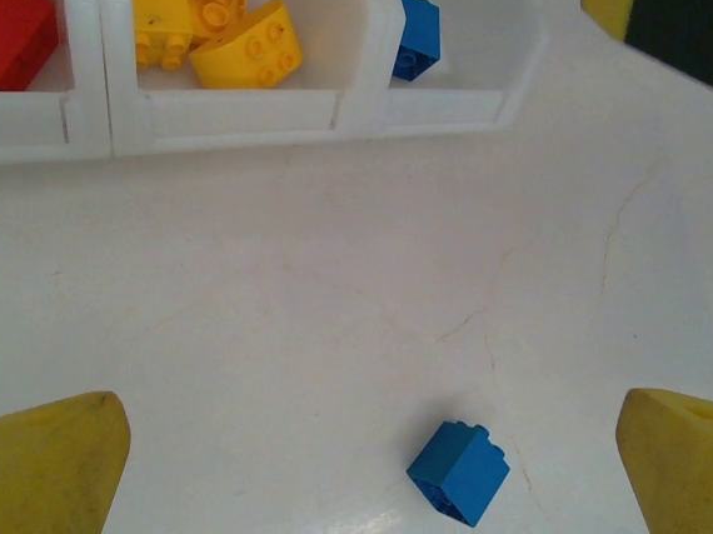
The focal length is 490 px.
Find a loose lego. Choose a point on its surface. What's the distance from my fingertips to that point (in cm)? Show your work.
Where the fingertips would meet: pixel (371, 416), depth ≈ 9.4 cm
Loose lego: pixel (459, 473), depth ≈ 25.5 cm
Forward = object depth - fingertip depth = 25.5 - 9.4 = 16.1 cm
Right of the fingertips ≈ 4.9 cm
Down from the fingertips ≈ 9.1 cm
Distance = √(forward² + right² + down²) = √(16.1² + 4.9² + 9.1²) = 19.1 cm
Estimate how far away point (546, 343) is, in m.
0.347
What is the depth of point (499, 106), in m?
0.313
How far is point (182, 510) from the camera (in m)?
0.218
